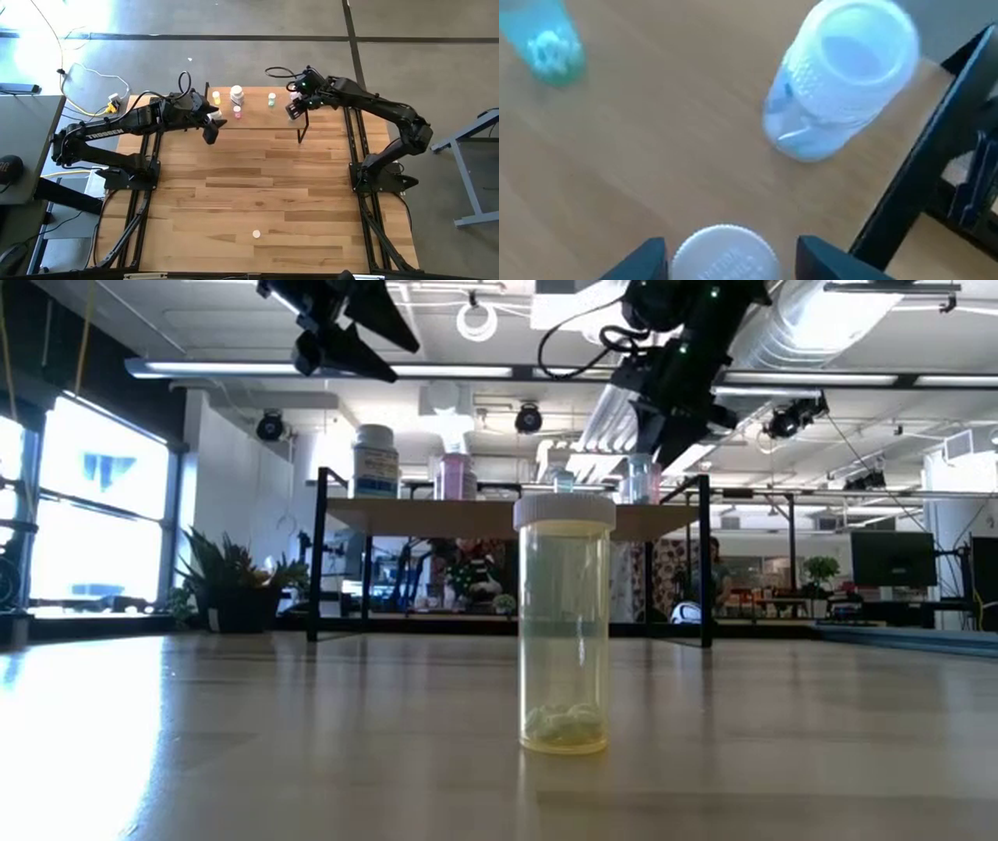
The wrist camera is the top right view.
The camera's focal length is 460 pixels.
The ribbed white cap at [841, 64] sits 121 mm from the camera.
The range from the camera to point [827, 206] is 171 mm.
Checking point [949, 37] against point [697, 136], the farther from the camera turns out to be point [949, 37].
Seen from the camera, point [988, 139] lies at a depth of 327 mm.
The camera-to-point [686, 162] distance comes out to 170 mm.
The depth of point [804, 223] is 169 mm.
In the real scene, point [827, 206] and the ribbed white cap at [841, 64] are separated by 67 mm, point to point.
